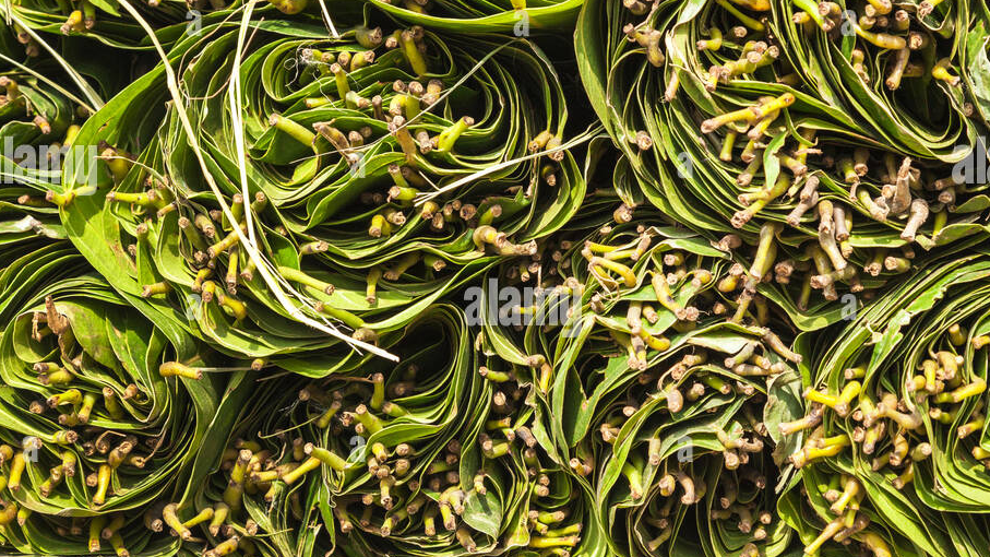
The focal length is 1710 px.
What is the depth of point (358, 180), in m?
0.46
